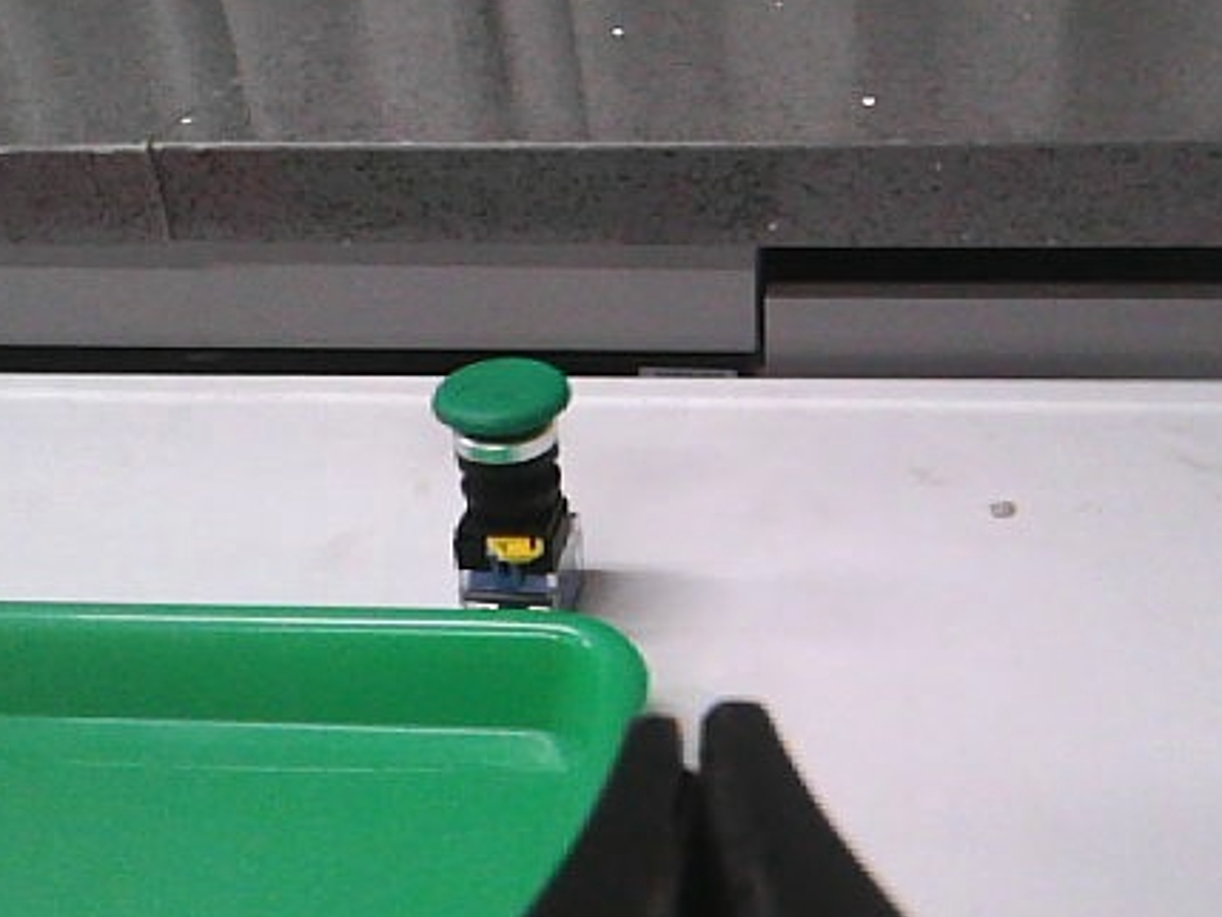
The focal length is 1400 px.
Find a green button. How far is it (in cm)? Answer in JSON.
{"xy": [505, 397], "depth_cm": 38.4}
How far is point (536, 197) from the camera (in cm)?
51.7
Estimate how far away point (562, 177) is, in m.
0.512
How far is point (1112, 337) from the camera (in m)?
0.540
